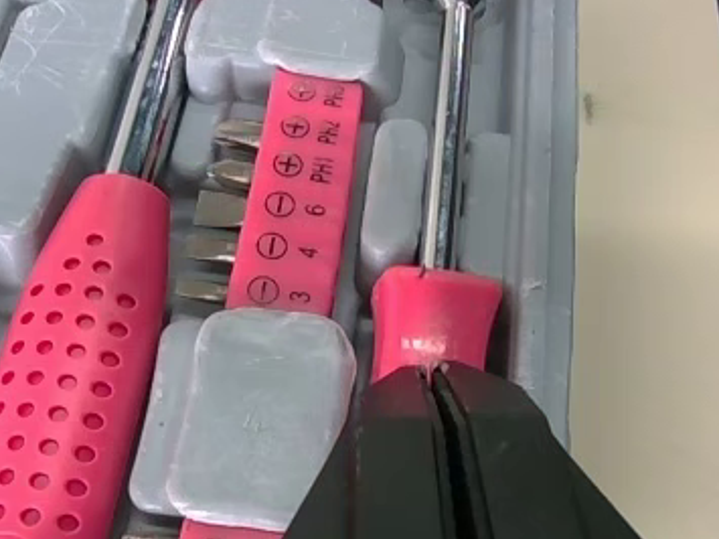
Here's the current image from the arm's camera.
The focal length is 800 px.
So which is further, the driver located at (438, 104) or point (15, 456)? the driver located at (438, 104)
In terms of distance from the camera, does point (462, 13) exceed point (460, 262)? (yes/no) yes
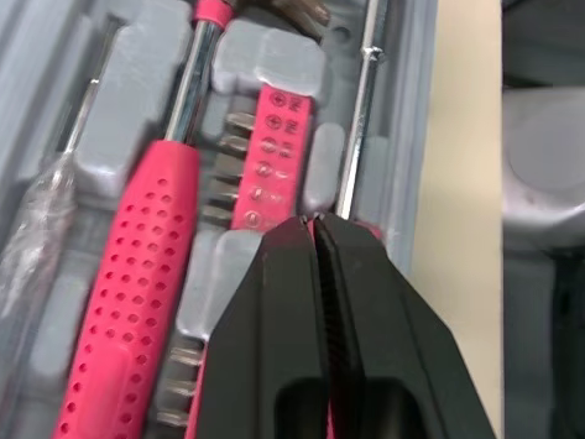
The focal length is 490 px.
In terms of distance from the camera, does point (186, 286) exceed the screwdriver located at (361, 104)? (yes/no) no
